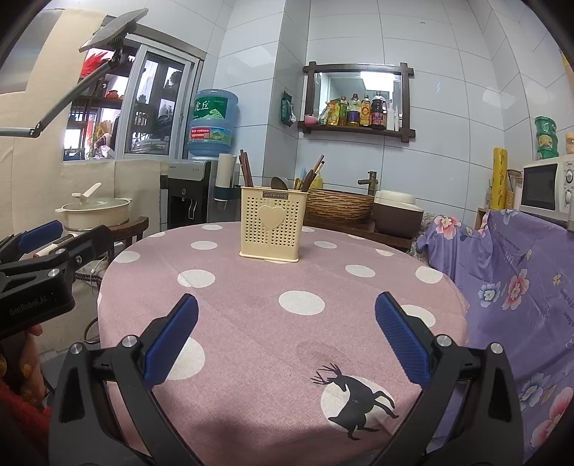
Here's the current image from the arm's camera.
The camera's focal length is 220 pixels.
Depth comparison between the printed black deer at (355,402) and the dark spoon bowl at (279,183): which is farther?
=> the dark spoon bowl
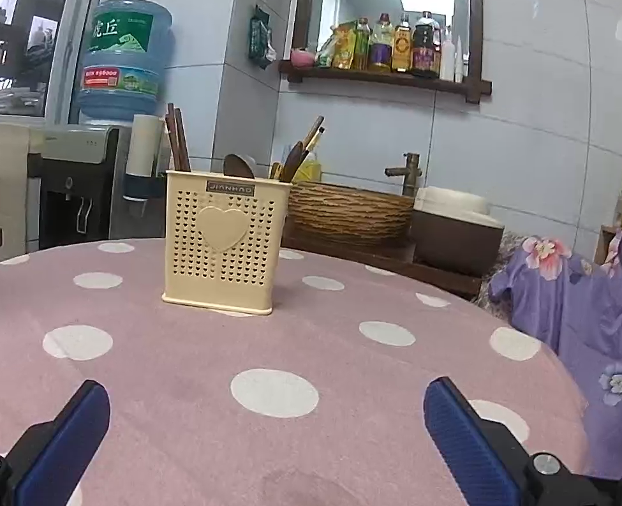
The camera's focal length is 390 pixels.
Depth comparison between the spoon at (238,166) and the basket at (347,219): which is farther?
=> the basket
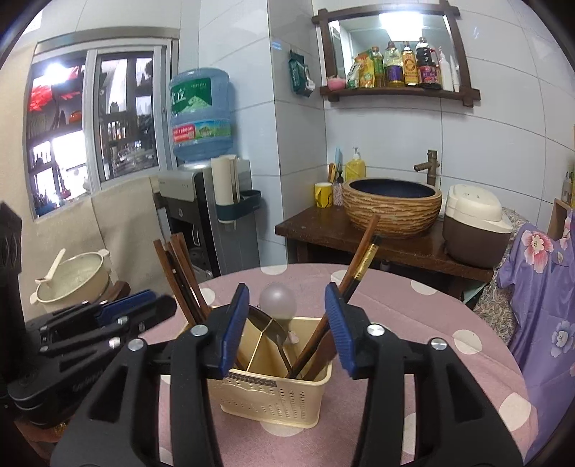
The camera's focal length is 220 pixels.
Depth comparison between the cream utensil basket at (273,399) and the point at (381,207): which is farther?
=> the point at (381,207)
